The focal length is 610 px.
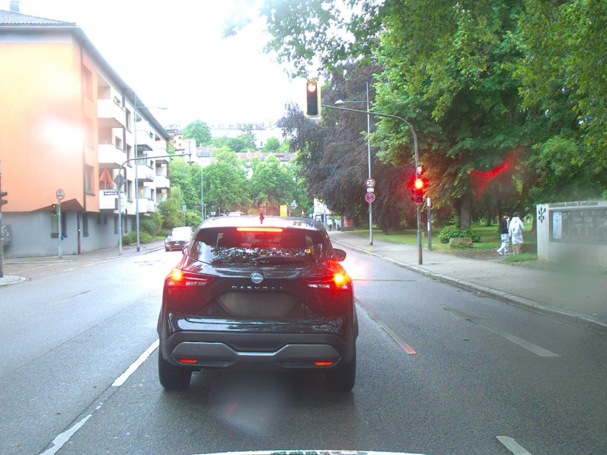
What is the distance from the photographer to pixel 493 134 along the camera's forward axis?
3334 centimetres

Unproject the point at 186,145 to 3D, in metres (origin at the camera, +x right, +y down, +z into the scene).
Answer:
(-6.80, -4.53, 35.29)

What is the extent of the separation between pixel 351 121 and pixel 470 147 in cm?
1725

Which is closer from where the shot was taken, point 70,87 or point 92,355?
point 92,355

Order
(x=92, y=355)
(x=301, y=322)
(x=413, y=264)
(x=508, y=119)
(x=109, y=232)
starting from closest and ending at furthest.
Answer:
(x=301, y=322), (x=92, y=355), (x=413, y=264), (x=508, y=119), (x=109, y=232)

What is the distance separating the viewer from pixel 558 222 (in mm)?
19928

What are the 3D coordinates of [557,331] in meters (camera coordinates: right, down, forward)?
(3.80, 1.49, 9.30)

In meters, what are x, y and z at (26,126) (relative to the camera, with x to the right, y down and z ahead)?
(-15.02, -5.22, 32.77)

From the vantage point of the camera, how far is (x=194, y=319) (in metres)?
5.04

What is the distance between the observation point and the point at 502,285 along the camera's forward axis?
48.6 feet

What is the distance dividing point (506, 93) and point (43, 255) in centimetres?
2629

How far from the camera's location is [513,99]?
32.7 m

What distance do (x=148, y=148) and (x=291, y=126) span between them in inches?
622

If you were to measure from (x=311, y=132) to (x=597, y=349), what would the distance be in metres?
56.1

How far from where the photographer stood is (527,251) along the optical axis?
22219mm

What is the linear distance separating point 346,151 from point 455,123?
54.9ft

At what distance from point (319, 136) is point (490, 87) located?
111ft

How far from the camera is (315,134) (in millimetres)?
63486

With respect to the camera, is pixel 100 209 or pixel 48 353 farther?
pixel 100 209

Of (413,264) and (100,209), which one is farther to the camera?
(100,209)

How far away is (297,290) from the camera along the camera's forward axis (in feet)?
16.8

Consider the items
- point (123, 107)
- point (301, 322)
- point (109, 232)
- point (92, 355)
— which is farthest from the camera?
point (123, 107)

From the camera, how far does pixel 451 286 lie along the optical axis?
635 inches
